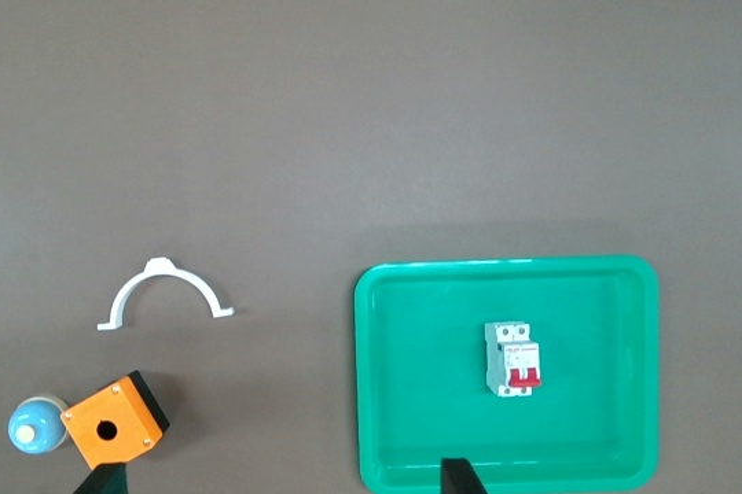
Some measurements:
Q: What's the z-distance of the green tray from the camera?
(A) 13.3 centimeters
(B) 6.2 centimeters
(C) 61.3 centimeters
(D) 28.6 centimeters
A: (C) 61.3 centimeters
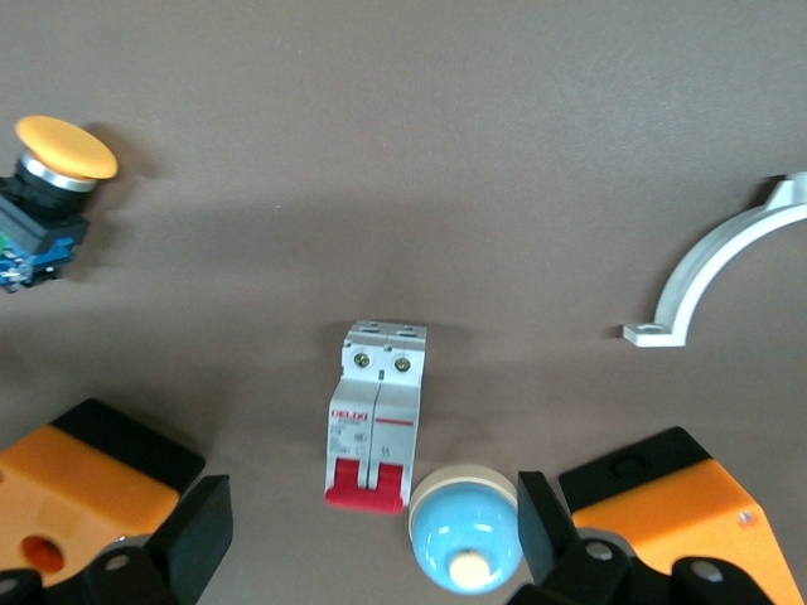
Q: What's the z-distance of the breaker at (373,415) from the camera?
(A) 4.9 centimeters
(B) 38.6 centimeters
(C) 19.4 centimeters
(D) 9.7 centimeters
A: (C) 19.4 centimeters
